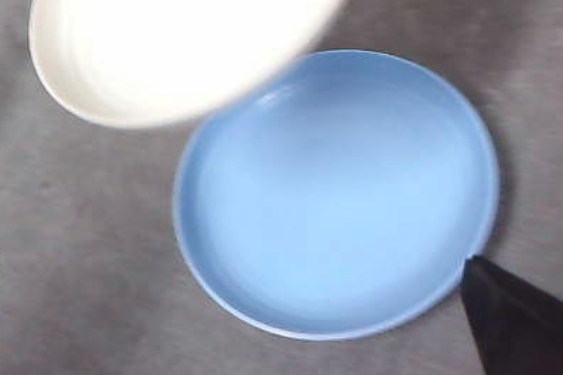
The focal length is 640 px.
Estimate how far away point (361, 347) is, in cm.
36.7
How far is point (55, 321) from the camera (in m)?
0.434
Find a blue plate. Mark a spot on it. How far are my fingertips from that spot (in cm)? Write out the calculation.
Where the fingertips would meet: at (232, 278), depth ≈ 12.3 cm
Blue plate: at (334, 198), depth ≈ 41.5 cm
Ahead = object depth - fingertip depth = 41.5 - 12.3 = 29.2 cm
Right of the fingertips ≈ 6.9 cm
Down from the fingertips ≈ 1.8 cm
Total distance = sqrt(ahead^2 + right^2 + down^2) = sqrt(29.2^2 + 6.9^2 + 1.8^2) = 30.1 cm
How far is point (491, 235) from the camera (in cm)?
37.8
